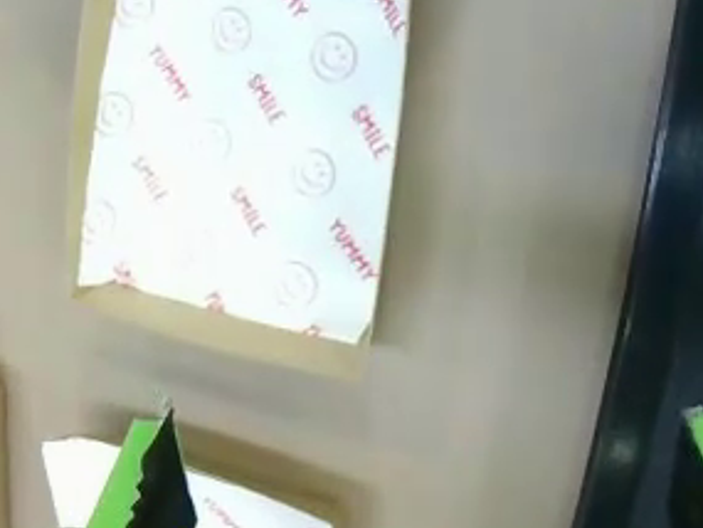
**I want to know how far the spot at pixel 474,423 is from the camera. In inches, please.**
12.8 inches.

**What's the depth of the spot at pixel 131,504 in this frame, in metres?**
0.115 metres.

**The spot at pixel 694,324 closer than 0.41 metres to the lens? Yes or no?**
Yes.

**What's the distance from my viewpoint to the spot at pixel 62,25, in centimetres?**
36.0 centimetres.

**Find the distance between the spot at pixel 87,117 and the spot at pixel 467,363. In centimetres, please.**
18.2 centimetres.

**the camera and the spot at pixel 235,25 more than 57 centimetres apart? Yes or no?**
No.

